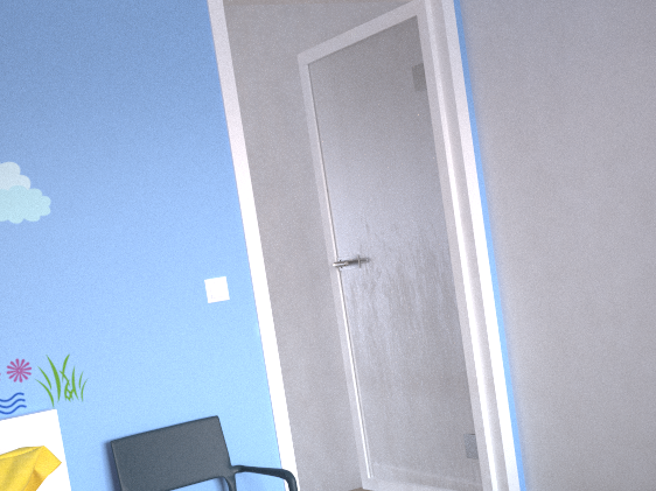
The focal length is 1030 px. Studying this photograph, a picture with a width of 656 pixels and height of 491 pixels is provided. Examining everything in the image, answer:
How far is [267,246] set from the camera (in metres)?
5.80

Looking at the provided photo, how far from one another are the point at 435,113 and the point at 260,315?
3.76ft

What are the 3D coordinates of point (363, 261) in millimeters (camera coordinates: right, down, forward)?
(160, 75, 4669)

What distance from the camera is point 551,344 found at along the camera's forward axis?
389 centimetres

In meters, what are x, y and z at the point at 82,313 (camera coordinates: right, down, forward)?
(-0.78, 0.22, 3.28)

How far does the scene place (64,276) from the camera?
10.7 feet

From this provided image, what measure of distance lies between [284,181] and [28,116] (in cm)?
239

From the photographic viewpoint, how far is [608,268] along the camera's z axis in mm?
3601

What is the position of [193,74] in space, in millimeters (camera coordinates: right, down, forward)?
(-453, -571, 3543)

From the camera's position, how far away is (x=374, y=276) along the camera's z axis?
182 inches

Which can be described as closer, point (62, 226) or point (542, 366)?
point (62, 226)

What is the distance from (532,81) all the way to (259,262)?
119cm

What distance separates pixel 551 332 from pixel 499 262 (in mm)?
375

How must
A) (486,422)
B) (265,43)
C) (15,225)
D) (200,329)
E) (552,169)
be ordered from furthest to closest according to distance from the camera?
(265,43)
(486,422)
(552,169)
(200,329)
(15,225)

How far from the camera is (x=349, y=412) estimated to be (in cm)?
526

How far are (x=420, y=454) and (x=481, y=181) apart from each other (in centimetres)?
124

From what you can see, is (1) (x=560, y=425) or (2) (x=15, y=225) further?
(1) (x=560, y=425)

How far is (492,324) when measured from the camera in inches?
161

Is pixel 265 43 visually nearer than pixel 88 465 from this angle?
No

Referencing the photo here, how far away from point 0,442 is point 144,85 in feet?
4.08

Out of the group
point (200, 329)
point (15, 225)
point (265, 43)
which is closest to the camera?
point (15, 225)

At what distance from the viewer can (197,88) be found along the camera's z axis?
355 cm

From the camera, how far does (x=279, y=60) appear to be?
5413 millimetres
